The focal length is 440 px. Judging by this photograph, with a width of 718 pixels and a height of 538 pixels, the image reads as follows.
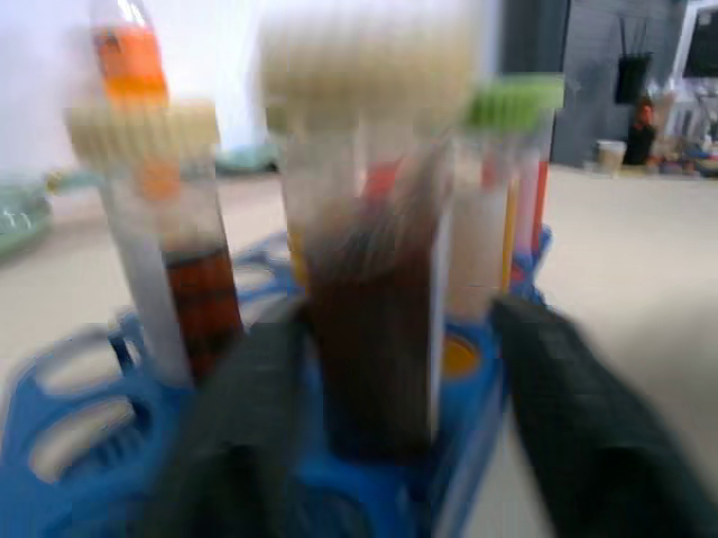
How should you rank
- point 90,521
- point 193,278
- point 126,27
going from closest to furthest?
point 90,521 → point 193,278 → point 126,27

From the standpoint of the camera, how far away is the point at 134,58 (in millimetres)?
467

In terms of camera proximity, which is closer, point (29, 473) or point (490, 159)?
point (29, 473)

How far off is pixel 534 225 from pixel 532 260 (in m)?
0.016

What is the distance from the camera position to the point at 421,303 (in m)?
0.088

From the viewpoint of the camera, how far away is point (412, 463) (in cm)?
10.1

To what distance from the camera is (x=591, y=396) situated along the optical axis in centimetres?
6.6

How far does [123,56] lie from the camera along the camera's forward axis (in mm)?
465

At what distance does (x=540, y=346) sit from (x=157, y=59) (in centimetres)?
54.4

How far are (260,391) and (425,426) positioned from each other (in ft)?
0.154

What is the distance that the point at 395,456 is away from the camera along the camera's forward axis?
100 millimetres

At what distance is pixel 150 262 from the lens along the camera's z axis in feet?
0.375

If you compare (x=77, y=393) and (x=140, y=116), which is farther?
(x=77, y=393)

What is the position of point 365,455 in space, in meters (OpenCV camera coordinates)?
(0.001, 0.042, 0.101)

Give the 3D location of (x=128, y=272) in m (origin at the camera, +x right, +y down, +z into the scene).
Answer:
(-0.063, 0.000, 0.119)

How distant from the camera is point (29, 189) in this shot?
42.1 centimetres

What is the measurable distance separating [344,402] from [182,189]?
65 mm

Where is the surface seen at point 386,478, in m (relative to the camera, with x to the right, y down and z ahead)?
(0.006, 0.045, 0.098)

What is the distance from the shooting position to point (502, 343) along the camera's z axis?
9.4cm

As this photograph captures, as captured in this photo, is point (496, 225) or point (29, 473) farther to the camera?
point (496, 225)

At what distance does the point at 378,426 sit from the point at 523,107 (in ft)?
0.311

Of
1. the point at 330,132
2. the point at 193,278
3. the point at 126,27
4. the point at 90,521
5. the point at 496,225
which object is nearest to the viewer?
the point at 330,132
